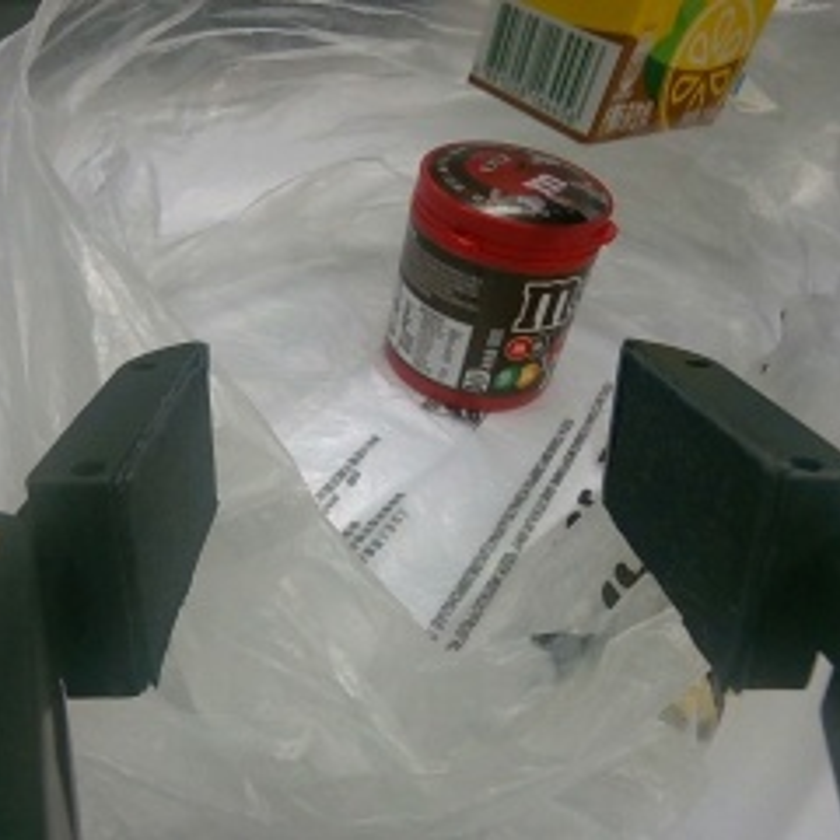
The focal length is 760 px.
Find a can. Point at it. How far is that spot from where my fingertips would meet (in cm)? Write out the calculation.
Where the fingertips would meet: pixel (431, 434), depth ≈ 11.2 cm
Can: pixel (498, 285), depth ≈ 23.6 cm
Forward = object depth - fingertip depth = 23.6 - 11.2 = 12.4 cm
Right of the fingertips ≈ 3.2 cm
Down from the fingertips ≈ -4.4 cm
Total distance = √(forward² + right² + down²) = √(12.4² + 3.2² + (-4.4)²) = 13.5 cm
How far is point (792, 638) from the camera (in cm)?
8.2
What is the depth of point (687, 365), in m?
0.101
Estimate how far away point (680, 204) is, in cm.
31.2
